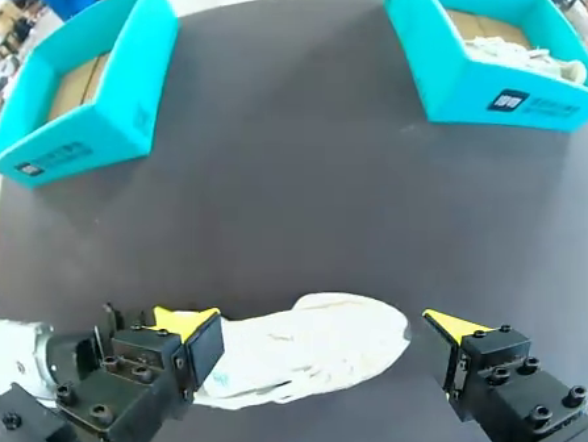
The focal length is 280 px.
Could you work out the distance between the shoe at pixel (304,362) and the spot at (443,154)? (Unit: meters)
0.312 meters.
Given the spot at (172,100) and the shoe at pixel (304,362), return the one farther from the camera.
The spot at (172,100).
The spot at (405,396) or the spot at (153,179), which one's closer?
The spot at (405,396).
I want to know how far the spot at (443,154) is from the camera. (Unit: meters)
0.332 meters.
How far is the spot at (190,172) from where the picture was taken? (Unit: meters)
0.356 meters.
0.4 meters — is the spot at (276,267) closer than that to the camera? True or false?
True.
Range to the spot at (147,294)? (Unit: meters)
0.330 meters.
